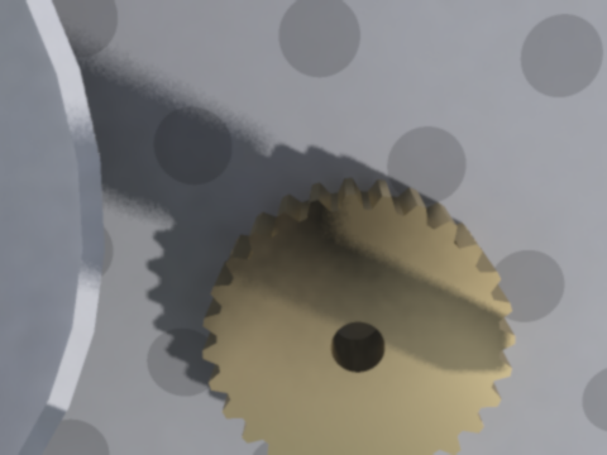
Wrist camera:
depth of the gear at (x=343, y=285) (cm): 13.1
point (x=581, y=128) distance from lens (cm): 13.8
distance camera to point (x=326, y=157) (cm): 14.1
nearer of point (x=68, y=210) and point (x=166, y=322): point (x=68, y=210)
viewer distance to point (x=457, y=24) (cm): 13.5
point (x=309, y=60) / the gear at (x=343, y=285) distance (cm): 3.9
point (x=400, y=322) camera distance (cm): 13.3
